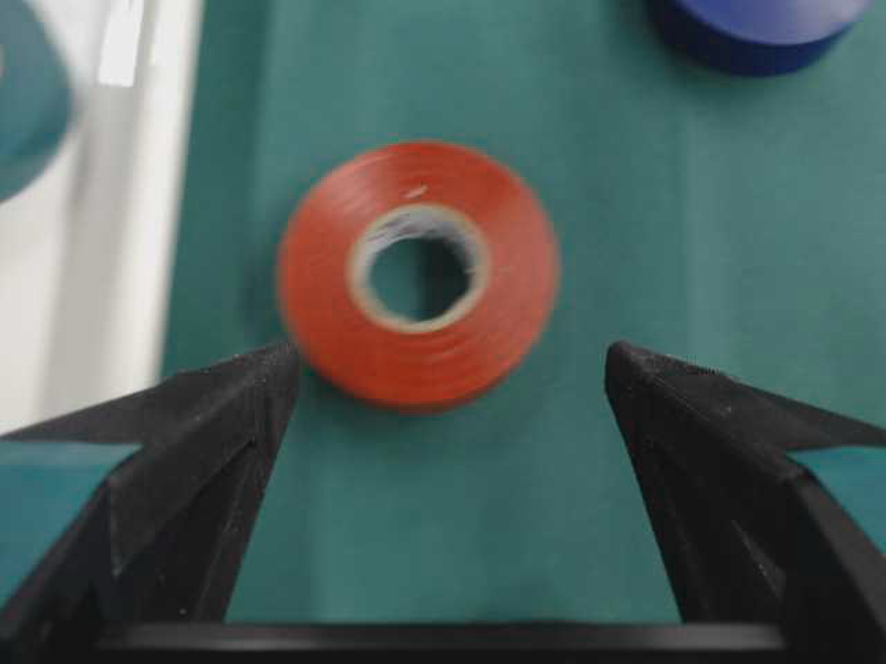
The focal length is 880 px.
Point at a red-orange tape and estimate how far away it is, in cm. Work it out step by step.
Location: (518, 275)
Edges: (278, 274), (558, 274)
Span in pixels = 558 - 278 = 280 px
True span: about 7.5 cm
Depth = focal length * true span / span in pixels = 880 * 7.5 / 280 = 23.6 cm
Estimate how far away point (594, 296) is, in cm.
25.7
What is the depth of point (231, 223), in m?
0.257
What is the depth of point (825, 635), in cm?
8.4
